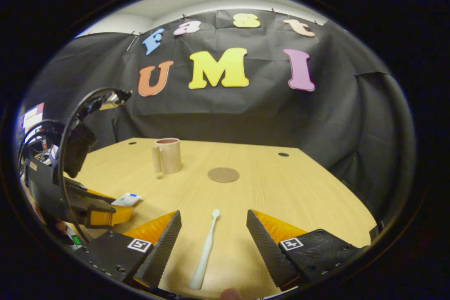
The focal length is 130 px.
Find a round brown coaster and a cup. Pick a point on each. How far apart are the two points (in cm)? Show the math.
Round brown coaster: pixel (223, 175), depth ≈ 39.7 cm
Cup: pixel (166, 150), depth ≈ 36.2 cm
Offset in the image plane ≈ 18.6 cm
Depth offset = 39.7 - 36.2 = 3.5 cm
Straight-line distance = sqrt(offset in the image plane^2 + depth offset^2) = sqrt(18.6^2 + 3.5^2) = 18.9 cm
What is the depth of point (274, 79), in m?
0.571
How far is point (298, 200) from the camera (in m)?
0.253
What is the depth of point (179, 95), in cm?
76.3
